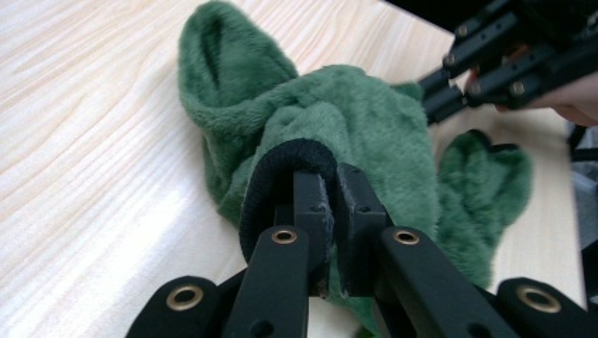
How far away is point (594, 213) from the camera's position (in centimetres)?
110.5

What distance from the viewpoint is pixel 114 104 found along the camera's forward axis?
0.700 feet

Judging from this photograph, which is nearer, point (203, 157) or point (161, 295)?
point (161, 295)

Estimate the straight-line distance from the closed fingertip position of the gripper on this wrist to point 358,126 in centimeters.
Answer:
5.0

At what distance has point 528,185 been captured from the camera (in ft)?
0.752

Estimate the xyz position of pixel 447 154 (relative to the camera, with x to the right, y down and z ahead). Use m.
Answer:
(0.121, -0.012, 0.249)

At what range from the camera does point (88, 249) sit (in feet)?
0.536

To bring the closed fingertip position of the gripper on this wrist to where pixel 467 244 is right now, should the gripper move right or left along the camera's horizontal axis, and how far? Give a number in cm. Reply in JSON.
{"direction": "right", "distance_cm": 10.0}

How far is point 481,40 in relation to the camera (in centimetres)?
20.4

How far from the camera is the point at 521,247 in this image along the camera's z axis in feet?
0.739

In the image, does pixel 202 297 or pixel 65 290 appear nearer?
pixel 202 297

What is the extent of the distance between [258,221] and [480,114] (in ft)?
0.902

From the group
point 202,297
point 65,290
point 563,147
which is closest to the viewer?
point 202,297

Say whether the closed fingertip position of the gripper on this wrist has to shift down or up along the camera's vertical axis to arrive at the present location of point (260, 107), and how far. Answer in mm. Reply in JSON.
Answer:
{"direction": "up", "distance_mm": 40}

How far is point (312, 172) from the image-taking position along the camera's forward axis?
10.1 centimetres

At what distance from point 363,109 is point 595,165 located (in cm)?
159.4

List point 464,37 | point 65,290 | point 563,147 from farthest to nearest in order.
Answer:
1. point 563,147
2. point 464,37
3. point 65,290

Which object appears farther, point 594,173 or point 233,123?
point 594,173

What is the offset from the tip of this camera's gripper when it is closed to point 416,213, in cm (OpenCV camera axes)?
(4.7, 1.4, 3.2)

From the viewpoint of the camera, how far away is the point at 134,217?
0.581 ft

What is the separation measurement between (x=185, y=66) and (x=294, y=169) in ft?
0.406

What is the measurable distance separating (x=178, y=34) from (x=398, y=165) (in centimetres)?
22.2

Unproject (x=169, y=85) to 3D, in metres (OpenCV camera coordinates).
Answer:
(-0.099, -0.064, 0.233)

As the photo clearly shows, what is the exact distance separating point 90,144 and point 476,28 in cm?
26.7

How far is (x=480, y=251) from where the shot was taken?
0.195 m

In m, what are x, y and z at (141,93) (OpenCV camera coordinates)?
(-0.115, -0.056, 0.223)

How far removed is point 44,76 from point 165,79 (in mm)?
79
